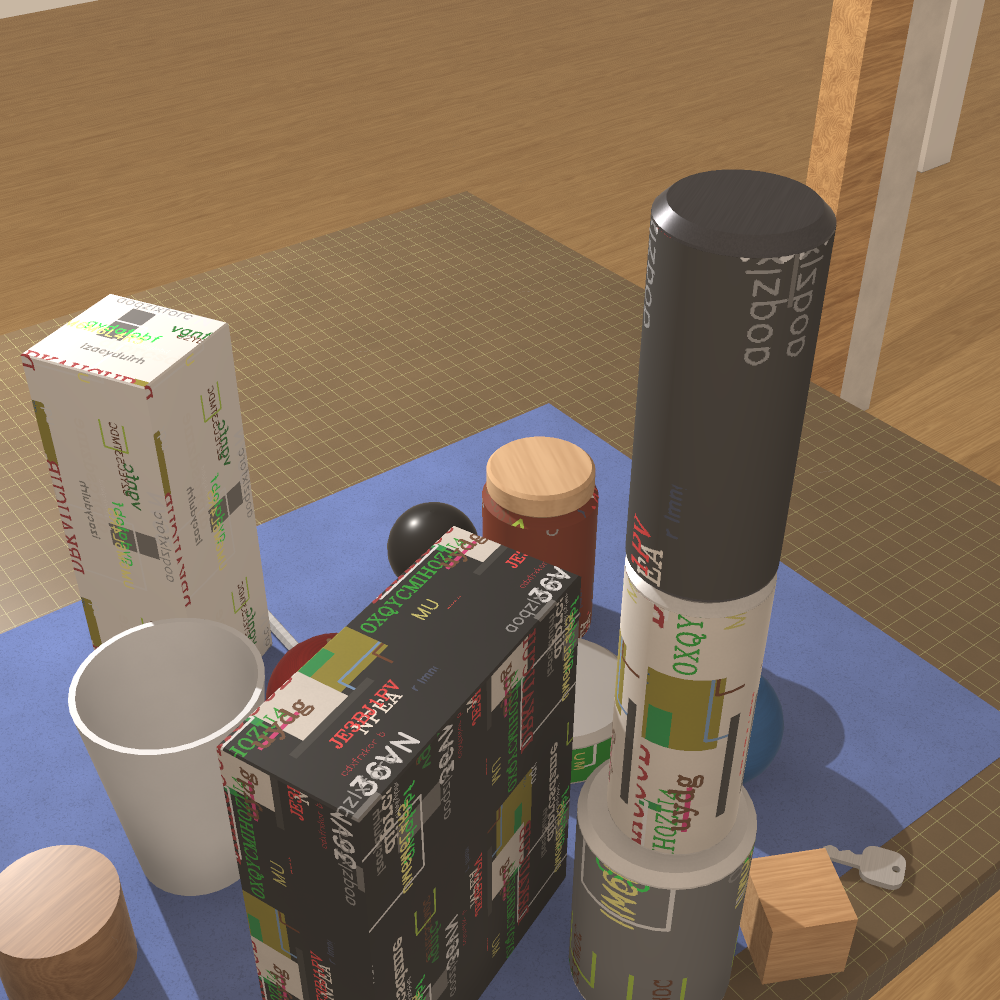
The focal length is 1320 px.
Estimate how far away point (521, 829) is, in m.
0.568
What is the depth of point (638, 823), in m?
0.515
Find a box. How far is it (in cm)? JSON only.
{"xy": [412, 783], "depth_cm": 45.6}
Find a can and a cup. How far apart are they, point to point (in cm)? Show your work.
Can: pixel (654, 908), depth ≈ 52.4 cm
Cup: pixel (163, 709), depth ≈ 64.8 cm
Gap across the image ≈ 23.4 cm
Depth gap = 64.8 - 52.4 = 12.4 cm
Straight-line distance = √(gap across the image² + depth gap²) = √(23.4² + 12.4²) = 26.5 cm
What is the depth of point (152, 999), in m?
0.593
